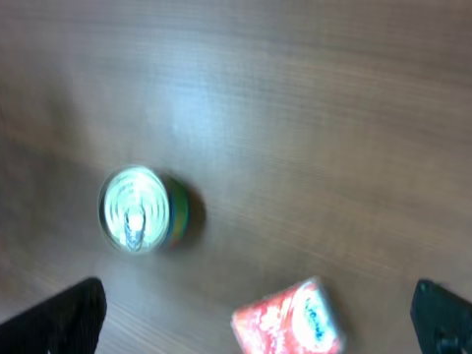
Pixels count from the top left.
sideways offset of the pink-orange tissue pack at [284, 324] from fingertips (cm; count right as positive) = 2
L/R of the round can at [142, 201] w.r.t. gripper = left
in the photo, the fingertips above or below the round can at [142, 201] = below
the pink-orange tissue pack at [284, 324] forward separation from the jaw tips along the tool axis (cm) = 9
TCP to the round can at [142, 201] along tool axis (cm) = 17
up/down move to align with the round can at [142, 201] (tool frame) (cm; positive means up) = -6
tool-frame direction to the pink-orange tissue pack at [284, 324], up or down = down
